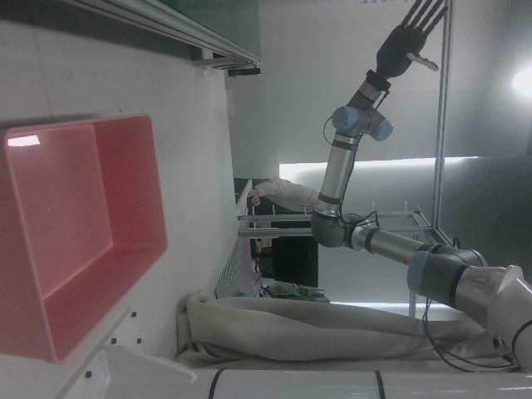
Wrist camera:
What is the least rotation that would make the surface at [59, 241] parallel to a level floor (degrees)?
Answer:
1 degree
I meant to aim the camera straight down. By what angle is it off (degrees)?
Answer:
83 degrees
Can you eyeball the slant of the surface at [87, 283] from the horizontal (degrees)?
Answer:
87 degrees
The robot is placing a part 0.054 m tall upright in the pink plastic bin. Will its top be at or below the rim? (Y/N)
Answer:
Y
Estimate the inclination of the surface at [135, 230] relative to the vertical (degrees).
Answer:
1 degree
